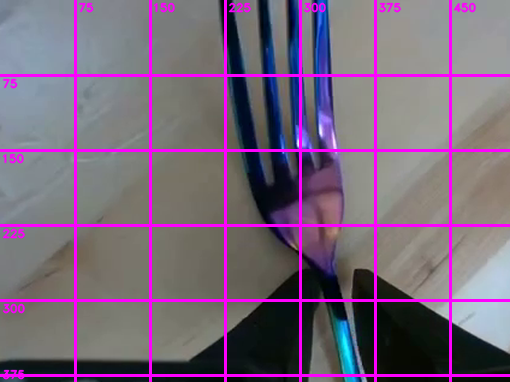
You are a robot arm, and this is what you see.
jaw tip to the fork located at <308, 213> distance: 3.0cm.
